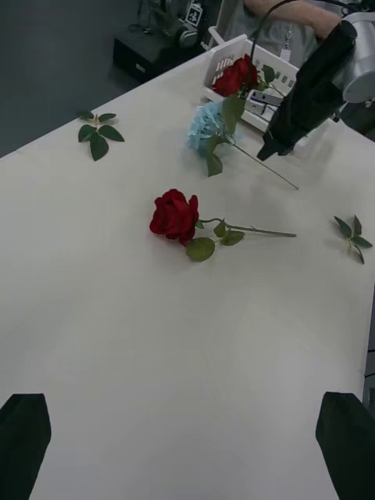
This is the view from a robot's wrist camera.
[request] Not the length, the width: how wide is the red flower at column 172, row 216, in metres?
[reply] 0.072 metres
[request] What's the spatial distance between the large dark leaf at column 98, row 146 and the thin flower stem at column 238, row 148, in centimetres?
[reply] 34.5 centimetres
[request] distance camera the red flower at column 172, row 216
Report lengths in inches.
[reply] 19.3 inches
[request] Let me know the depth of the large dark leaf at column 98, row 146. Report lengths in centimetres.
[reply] 61.9 centimetres
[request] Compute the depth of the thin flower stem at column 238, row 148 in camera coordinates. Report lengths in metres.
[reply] 0.765 metres
